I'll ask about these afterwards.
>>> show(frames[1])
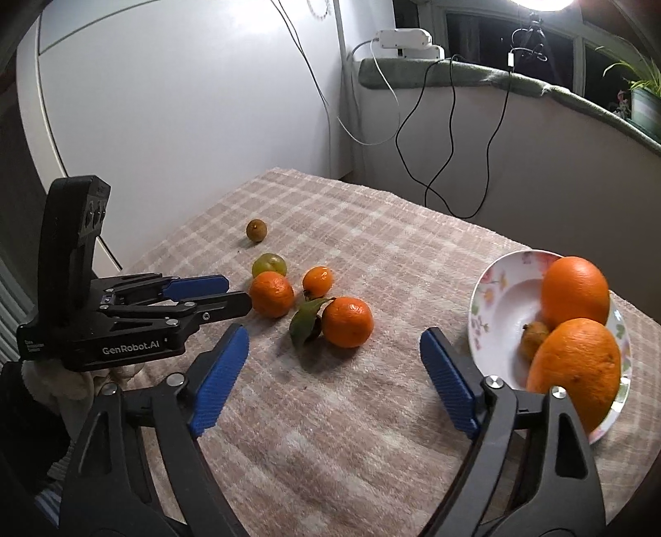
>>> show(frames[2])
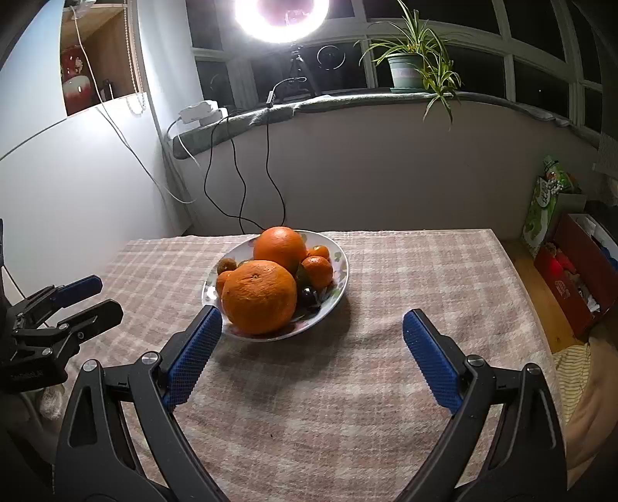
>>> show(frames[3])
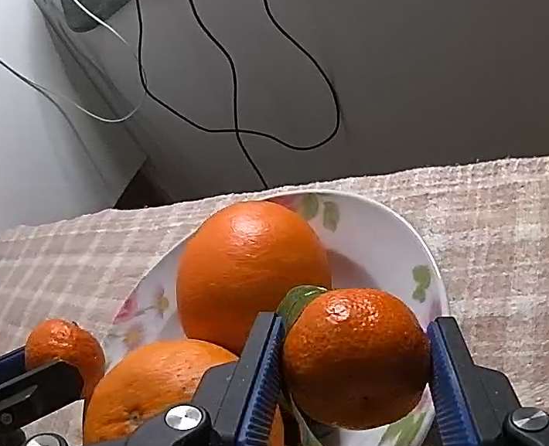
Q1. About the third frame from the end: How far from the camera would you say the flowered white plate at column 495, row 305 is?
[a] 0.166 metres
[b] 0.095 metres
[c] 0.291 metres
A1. a

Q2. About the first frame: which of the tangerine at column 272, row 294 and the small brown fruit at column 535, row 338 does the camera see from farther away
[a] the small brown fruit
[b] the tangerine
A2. b

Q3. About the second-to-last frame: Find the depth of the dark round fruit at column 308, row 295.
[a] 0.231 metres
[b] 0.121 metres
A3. a

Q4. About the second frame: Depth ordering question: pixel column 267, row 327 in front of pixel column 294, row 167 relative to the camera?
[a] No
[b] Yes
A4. b

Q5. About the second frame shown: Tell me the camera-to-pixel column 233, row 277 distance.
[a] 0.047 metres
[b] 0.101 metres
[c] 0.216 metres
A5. c

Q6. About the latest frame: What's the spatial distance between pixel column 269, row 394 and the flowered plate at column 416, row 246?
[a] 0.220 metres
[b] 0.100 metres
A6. b

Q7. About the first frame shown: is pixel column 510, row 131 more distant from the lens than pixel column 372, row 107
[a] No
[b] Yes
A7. a

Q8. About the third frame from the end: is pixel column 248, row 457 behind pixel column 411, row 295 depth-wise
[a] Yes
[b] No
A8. b

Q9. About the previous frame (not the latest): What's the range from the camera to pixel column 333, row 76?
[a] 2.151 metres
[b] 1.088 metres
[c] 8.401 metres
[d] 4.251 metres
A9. b

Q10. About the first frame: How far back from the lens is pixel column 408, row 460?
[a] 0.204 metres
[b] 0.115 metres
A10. b

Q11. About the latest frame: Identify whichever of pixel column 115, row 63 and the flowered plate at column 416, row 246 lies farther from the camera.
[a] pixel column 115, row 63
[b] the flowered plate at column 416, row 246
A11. a

